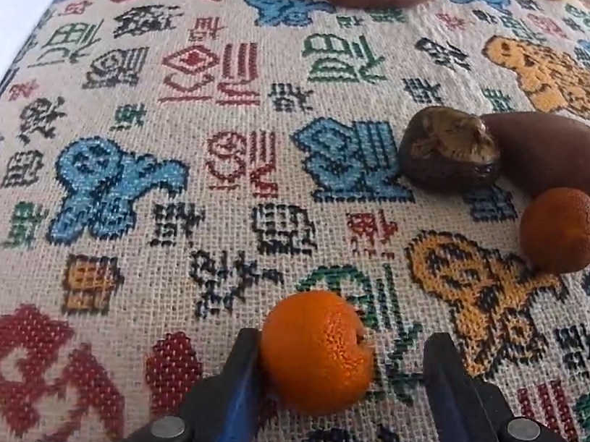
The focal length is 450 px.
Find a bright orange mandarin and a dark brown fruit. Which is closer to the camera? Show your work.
Bright orange mandarin: pixel (318, 351), depth ≈ 10.4 cm
Dark brown fruit: pixel (449, 148), depth ≈ 16.2 cm
Depths: 10.4 < 16.2
Answer: bright orange mandarin
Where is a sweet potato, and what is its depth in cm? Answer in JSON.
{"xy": [568, 168], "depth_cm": 15.8}
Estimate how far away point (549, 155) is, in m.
0.162
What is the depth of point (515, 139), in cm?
17.1
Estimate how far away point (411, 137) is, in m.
0.169
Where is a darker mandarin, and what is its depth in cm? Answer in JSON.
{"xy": [560, 229], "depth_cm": 14.3}
